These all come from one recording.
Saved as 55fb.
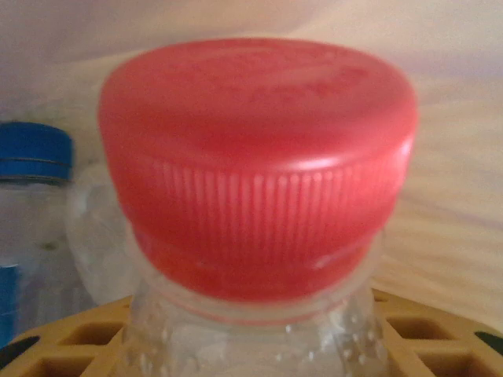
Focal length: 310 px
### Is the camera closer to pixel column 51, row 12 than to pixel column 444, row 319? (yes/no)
no

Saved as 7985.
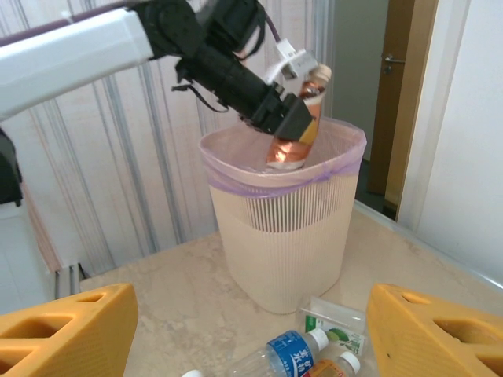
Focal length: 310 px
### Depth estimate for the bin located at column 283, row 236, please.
around 476 mm

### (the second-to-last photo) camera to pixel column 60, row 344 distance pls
around 62 mm

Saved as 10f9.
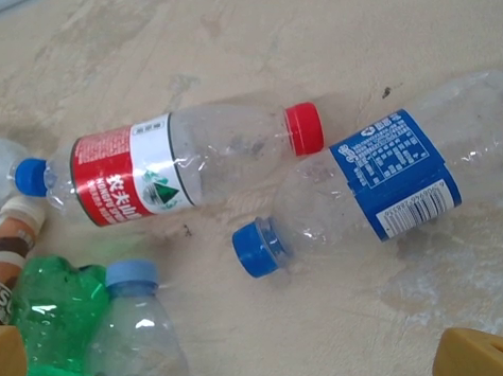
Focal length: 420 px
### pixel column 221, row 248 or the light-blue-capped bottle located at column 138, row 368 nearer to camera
the light-blue-capped bottle located at column 138, row 368

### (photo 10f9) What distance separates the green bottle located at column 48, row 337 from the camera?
around 230 mm

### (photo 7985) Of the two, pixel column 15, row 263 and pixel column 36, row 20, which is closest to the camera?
pixel column 15, row 263

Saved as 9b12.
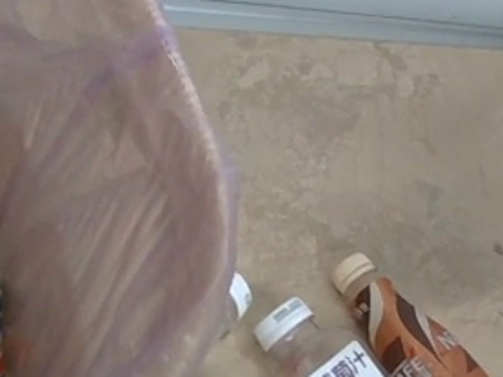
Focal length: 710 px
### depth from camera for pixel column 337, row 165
around 627 mm

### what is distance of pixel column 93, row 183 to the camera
around 220 mm

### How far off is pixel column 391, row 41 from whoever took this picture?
around 775 mm

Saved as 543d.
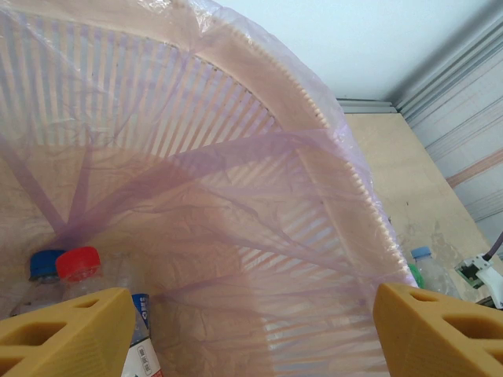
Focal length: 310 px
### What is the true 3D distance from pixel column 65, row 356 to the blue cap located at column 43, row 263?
around 261 mm

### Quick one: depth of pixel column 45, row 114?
around 166 mm

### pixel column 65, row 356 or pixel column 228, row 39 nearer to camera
pixel column 65, row 356

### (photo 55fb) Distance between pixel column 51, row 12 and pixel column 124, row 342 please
around 162 mm

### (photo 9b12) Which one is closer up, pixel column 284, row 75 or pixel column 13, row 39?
pixel column 13, row 39

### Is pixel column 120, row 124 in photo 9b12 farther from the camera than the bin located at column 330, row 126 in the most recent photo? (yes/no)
yes

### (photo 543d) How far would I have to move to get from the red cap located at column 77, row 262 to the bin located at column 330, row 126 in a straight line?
around 230 mm

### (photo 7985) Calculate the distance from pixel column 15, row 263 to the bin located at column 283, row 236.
around 342 mm

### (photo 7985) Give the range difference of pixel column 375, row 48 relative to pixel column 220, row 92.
around 1844 mm

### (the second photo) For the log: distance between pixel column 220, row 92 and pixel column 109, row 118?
around 359 mm

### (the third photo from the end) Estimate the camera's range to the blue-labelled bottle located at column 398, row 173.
around 199 mm

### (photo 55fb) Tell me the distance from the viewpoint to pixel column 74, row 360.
around 59 mm

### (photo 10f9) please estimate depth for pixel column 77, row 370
around 232 mm

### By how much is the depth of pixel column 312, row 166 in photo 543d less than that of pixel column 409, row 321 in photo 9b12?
354 mm

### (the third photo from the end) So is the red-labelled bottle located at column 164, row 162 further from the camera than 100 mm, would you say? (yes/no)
yes

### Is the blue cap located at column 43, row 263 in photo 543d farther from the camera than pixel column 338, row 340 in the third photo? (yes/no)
yes

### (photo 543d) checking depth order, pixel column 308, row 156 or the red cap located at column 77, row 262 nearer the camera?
pixel column 308, row 156

